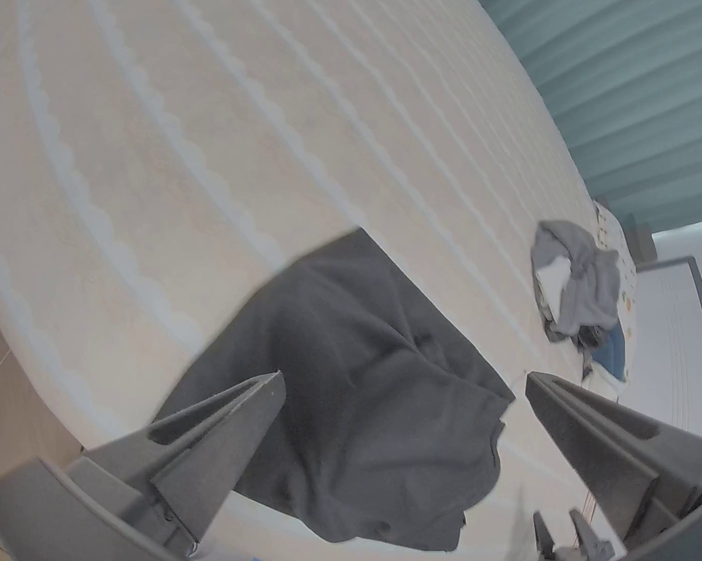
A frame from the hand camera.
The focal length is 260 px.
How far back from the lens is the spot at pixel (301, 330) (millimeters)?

about 177 millimeters

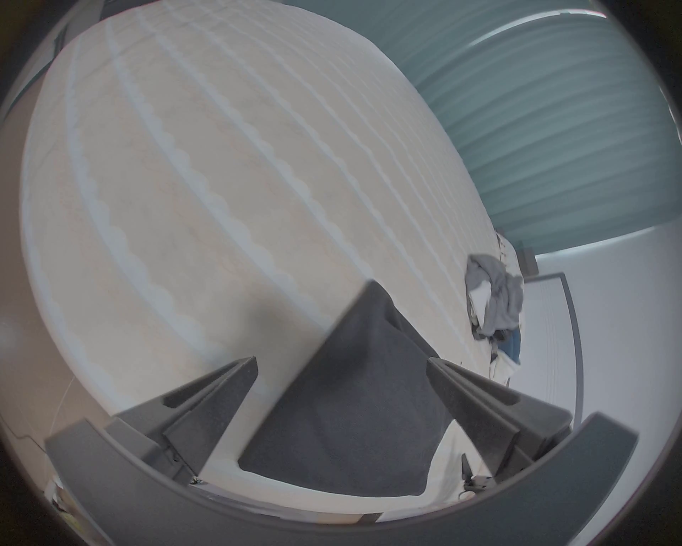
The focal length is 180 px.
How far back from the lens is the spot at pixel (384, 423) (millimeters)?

about 167 millimeters

